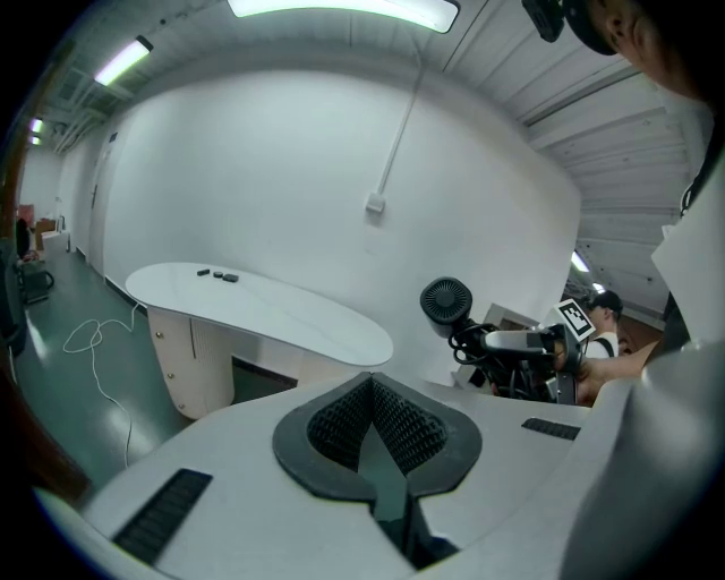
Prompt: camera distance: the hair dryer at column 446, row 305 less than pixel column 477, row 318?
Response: yes

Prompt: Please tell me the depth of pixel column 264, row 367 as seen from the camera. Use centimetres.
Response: 108.2 cm

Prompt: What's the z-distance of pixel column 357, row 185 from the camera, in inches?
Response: 34.3 in

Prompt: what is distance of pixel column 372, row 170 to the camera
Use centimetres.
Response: 85.3 cm

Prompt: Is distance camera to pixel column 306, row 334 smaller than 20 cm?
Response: no

